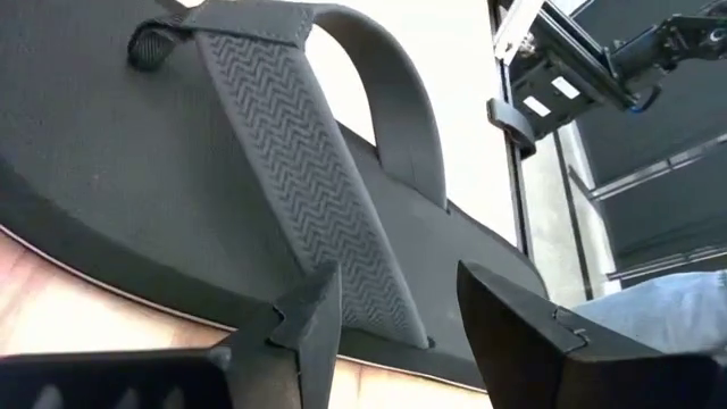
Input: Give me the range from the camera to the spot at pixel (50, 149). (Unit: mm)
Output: 107 millimetres
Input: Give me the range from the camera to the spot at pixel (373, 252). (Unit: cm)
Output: 11.6 centimetres
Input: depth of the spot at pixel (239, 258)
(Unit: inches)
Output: 4.7 inches
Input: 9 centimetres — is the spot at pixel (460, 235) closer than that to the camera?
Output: no
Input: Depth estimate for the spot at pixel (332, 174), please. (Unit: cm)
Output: 10.9 centimetres
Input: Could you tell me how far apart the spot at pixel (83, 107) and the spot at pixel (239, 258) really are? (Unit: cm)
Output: 6.8 centimetres
